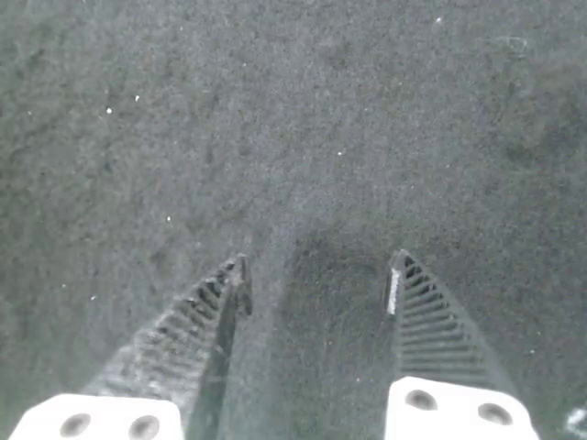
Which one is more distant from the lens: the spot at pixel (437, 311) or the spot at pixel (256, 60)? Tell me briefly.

The spot at pixel (256, 60) is deeper.

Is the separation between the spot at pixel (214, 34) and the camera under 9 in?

yes

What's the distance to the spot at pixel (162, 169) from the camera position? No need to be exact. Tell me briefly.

Maybe 6 in.

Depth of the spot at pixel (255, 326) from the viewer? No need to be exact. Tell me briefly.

Estimated at 6 in.

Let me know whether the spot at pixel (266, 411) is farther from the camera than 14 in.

no

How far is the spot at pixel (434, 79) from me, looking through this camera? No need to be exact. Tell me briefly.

Looks like 6 in.

